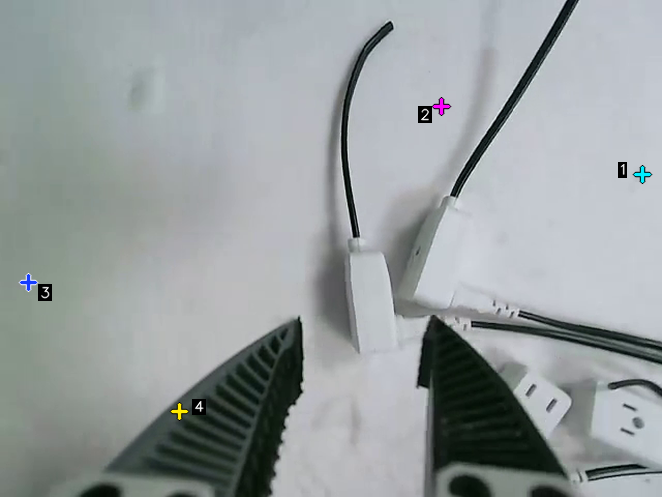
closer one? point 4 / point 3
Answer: point 4
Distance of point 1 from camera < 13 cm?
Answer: No
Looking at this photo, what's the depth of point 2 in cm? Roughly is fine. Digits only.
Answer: 26
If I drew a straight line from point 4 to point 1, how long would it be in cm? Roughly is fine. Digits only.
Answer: 27
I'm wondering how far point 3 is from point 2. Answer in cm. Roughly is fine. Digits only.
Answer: 24
